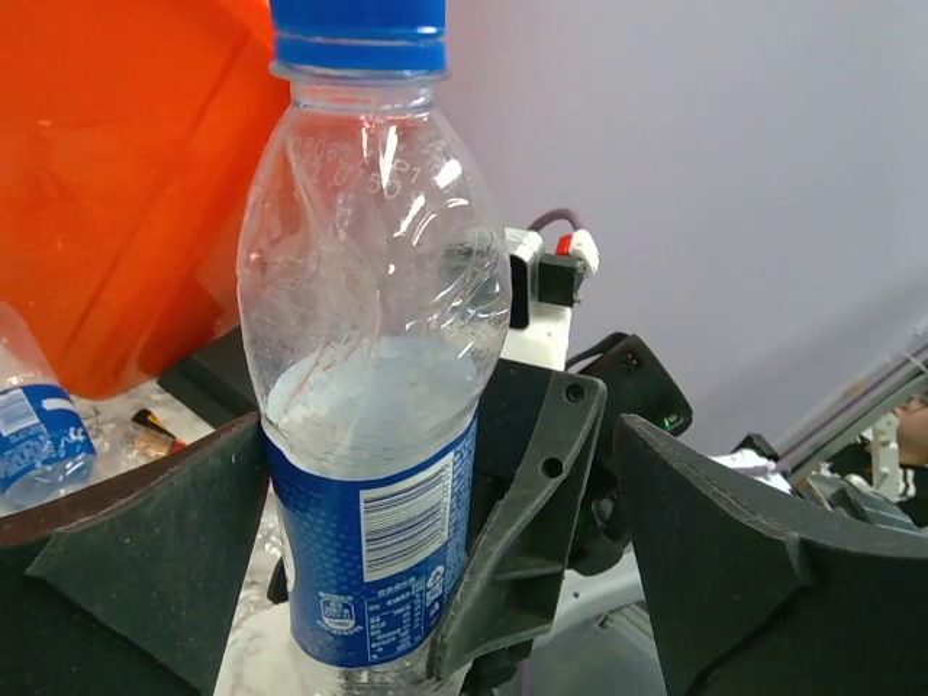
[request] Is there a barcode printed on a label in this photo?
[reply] Yes, a barcode is printed on a label.
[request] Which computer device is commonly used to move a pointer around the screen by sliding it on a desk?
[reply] A mouse
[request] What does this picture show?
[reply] A clear plastic bottle with a blue cap and label stands among dark gripper fingers, with robot equipment, a large orange object and another bottle behind it.
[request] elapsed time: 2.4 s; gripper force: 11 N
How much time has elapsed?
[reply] 2.4 s
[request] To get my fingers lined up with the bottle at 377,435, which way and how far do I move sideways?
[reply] Left by 1 cm.
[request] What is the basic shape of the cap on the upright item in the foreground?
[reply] A short cylinder
